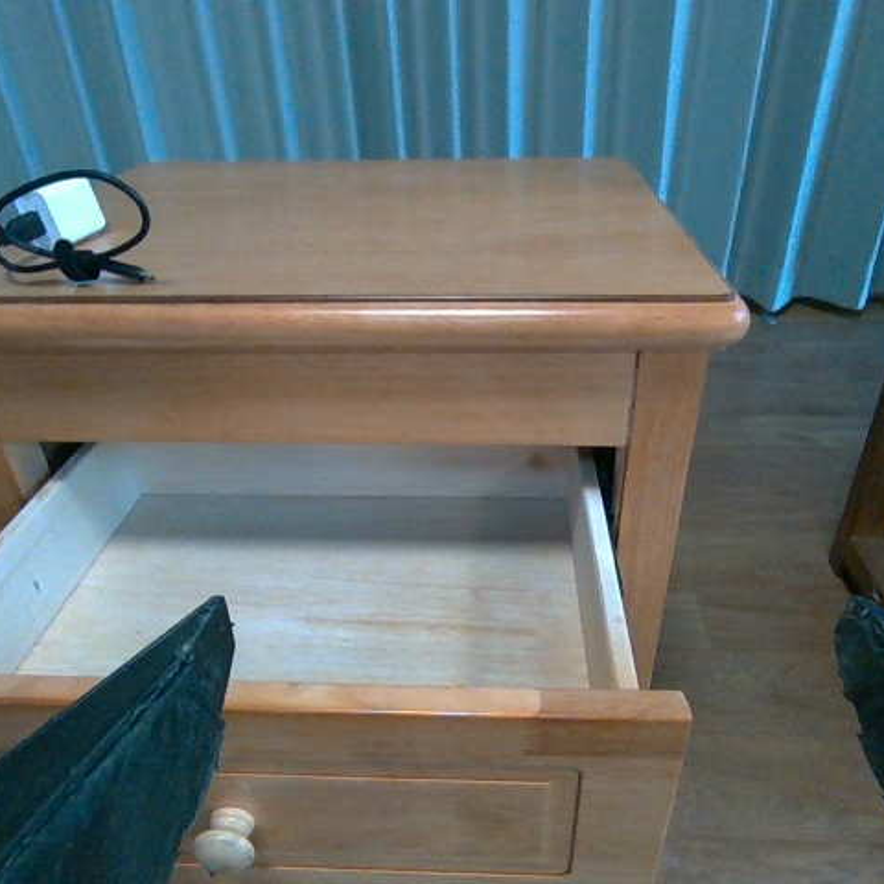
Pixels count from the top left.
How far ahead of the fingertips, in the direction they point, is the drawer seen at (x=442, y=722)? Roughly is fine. 11 centimeters
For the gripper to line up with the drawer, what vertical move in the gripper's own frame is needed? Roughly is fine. down: 16 centimeters
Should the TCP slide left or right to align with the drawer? left
